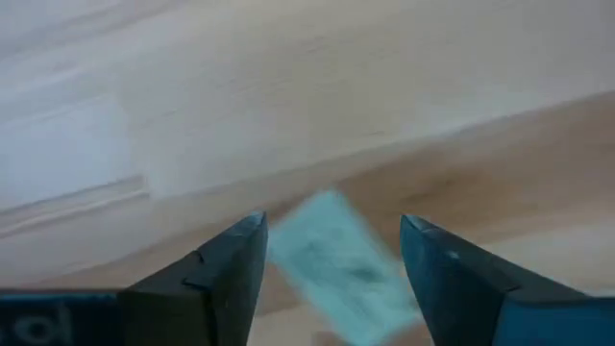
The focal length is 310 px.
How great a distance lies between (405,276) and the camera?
0.123 meters

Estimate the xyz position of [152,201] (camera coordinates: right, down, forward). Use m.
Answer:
(-0.062, 0.010, 0.122)

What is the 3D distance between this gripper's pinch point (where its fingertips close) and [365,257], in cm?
2.1

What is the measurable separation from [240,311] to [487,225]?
96mm

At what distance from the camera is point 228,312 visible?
7.5 centimetres

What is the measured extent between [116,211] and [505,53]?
0.518ft

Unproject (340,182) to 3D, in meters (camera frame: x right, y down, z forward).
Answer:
(0.012, 0.002, 0.118)

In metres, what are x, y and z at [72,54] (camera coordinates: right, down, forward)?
(-0.088, -0.045, 0.114)

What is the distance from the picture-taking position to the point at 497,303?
0.215ft

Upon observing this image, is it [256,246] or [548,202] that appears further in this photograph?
[548,202]

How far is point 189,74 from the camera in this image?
0.114m

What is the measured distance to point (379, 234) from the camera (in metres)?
0.121

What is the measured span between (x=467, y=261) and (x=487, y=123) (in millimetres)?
60

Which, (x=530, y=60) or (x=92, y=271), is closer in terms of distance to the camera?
(x=530, y=60)

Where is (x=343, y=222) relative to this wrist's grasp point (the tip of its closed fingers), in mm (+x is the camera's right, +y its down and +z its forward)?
(3, -1, 10)

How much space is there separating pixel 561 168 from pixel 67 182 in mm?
190

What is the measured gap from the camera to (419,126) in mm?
114

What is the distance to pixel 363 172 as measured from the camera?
11.7 centimetres

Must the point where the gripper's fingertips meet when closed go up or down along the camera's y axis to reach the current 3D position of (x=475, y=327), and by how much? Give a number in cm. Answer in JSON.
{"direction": "down", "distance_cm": 1.7}

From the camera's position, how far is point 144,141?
0.118m

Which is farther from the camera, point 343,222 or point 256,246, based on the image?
point 343,222

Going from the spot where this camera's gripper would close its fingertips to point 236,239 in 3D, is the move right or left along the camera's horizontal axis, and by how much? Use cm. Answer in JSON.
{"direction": "left", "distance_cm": 3.0}

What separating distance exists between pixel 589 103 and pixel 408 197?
0.235ft

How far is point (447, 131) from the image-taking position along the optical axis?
0.113m
